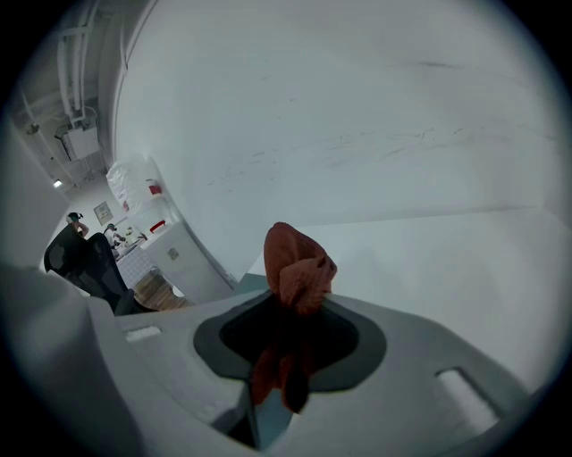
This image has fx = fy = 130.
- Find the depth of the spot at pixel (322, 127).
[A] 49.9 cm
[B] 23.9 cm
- [B] 23.9 cm
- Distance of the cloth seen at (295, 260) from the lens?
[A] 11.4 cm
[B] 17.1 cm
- [A] 11.4 cm
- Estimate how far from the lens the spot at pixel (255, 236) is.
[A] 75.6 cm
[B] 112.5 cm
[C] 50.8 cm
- [C] 50.8 cm
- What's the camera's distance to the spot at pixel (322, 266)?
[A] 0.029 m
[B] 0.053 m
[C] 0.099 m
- [C] 0.099 m
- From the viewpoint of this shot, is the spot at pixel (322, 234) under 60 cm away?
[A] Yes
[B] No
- [A] Yes
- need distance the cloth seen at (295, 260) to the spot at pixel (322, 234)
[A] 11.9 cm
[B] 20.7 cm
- [B] 20.7 cm
